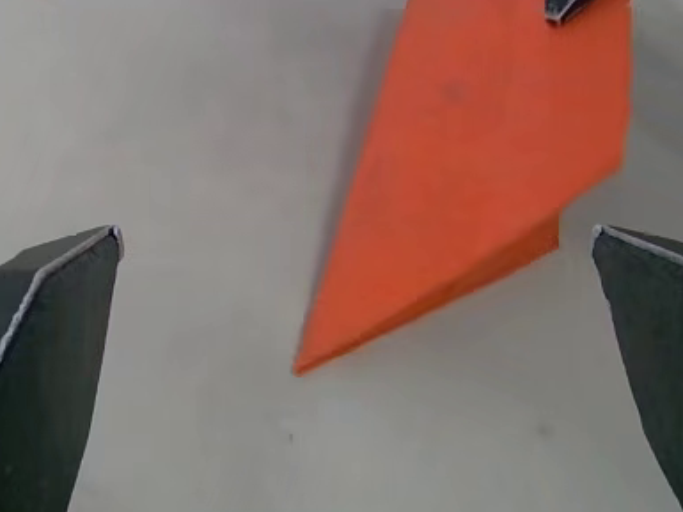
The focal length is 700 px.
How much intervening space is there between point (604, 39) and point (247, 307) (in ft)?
0.41

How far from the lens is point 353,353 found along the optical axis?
18.8cm

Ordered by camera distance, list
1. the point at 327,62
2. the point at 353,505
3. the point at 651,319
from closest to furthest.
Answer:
the point at 651,319, the point at 353,505, the point at 327,62

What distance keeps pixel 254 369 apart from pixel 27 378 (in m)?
0.11

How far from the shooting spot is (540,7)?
0.21 metres

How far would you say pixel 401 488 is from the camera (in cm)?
17.5

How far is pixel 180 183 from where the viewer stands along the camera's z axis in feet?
0.64

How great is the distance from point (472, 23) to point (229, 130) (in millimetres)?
87

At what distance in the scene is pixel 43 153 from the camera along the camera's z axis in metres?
0.18

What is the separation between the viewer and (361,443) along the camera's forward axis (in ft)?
0.58

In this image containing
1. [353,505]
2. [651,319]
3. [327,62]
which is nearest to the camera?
[651,319]

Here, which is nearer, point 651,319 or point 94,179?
point 651,319

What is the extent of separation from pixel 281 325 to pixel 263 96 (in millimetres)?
77

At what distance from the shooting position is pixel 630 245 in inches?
3.74

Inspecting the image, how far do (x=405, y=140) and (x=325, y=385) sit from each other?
0.08 metres

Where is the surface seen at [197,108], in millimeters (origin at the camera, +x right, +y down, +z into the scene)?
(-44, -45, 209)

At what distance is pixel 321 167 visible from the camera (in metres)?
0.21

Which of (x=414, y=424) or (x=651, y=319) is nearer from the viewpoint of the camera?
(x=651, y=319)

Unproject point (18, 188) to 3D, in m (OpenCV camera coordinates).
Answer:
(-0.085, -0.018, 0.178)

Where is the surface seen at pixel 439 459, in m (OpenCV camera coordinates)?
(0.024, 0.051, 0.181)

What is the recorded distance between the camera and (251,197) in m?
0.20

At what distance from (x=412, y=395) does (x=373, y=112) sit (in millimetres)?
94

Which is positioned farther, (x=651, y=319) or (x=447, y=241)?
(x=447, y=241)
